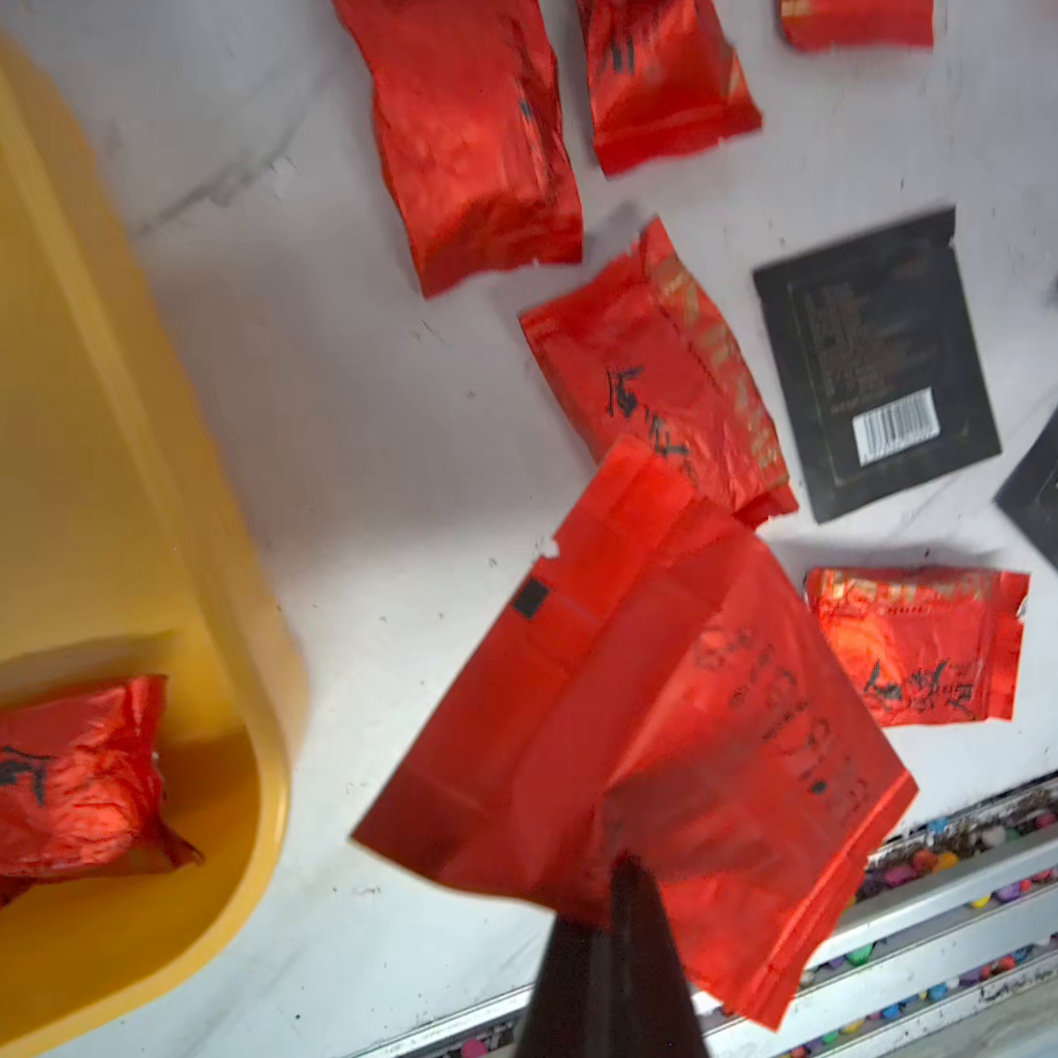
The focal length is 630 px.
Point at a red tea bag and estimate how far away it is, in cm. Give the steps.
Pixel: (636, 351)
Edge pixels: (592, 452), (741, 354)
Span in the image = sqrt((741 - 592)^2 + (452 - 354)^2) = 178 px
Actual span ≈ 5.6 cm
Distance = focal length * actual span / span in the image = 630 * 5.6 / 178 = 19.8 cm
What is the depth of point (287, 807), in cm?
14.6
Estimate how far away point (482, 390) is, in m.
0.206
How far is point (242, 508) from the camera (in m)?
0.195
